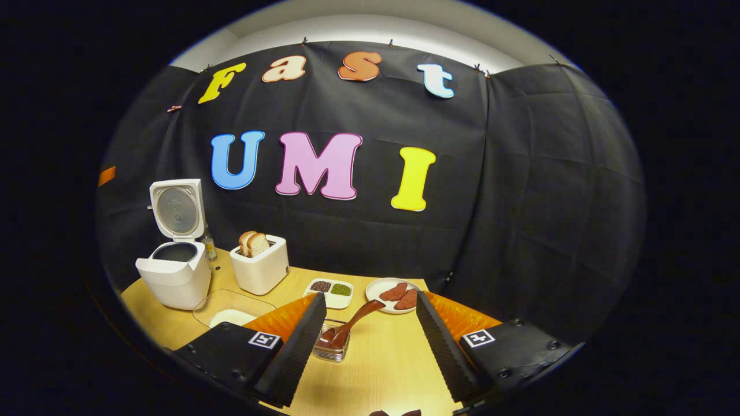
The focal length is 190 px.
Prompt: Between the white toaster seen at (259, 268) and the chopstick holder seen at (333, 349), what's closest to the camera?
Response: chopstick holder

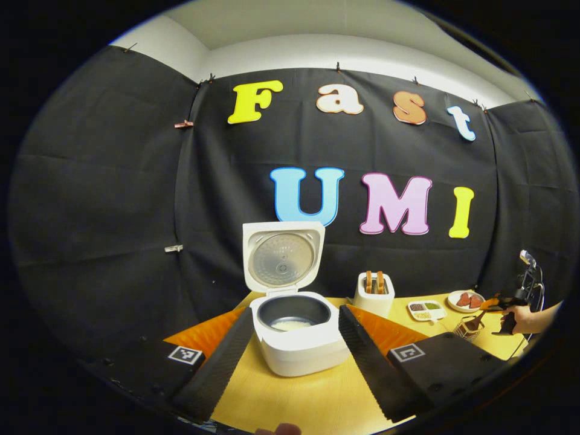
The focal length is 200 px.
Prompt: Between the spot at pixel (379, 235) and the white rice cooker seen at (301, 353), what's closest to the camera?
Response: white rice cooker seen at (301, 353)

